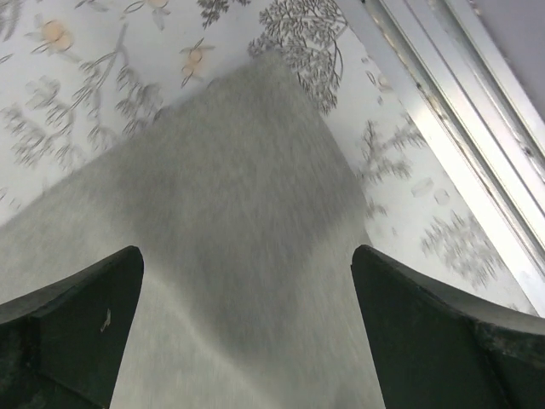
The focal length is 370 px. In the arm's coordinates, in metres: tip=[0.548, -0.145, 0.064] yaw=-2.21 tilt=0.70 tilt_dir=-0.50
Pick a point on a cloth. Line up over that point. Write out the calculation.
Cloth: pixel (226, 191)
Spot straight below the gripper: (259, 222)
Gap right in the image ~ -0.019 m
Gap up in the image ~ 0.017 m
Image right, in the arm's axes = (cos(yaw), sin(yaw)) = (cos(-2.21), sin(-2.21)) = (-0.597, -0.803)
Image up, in the arm's axes = (-sin(yaw), cos(yaw)) = (0.803, -0.597)
Move = gap right * image right + gap up * image up = -0.019 * (-0.597, -0.803) + 0.017 * (0.803, -0.597) = (0.025, 0.005) m
Target = tip + move = (0.548, -0.145) + (0.025, 0.005) = (0.573, -0.140) m
Distance to move = sqrt(0.025**2 + 0.005**2) = 0.025 m
Already lined up (within 0.02 m)? 0.025 >= 0.02, so no
